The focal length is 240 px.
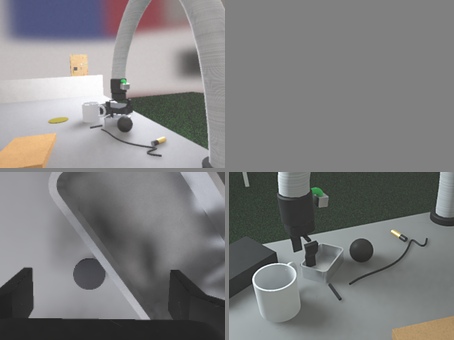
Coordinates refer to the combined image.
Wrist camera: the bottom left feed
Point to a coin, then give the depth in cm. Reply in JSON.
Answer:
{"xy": [88, 274], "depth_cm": 14.9}

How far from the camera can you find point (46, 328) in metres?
0.04

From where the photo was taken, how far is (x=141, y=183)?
136mm

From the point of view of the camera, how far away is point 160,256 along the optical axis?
0.486 ft

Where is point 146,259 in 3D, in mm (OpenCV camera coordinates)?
(21, 2, 148)

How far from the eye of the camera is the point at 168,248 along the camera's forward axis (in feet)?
0.48

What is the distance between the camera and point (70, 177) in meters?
0.13

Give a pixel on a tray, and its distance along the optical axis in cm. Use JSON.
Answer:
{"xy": [157, 211], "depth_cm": 14.1}

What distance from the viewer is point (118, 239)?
14.3 cm

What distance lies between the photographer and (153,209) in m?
0.14

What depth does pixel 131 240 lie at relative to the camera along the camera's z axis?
0.473 ft
